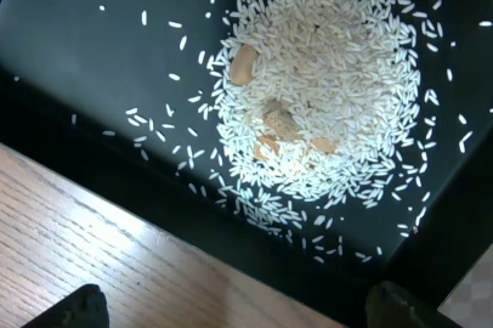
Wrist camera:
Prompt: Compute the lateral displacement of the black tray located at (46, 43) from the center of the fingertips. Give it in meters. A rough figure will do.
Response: left: 0.09 m

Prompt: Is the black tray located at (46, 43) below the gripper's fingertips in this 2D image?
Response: no

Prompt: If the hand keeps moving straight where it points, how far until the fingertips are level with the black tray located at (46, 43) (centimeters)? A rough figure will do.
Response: about 13 cm

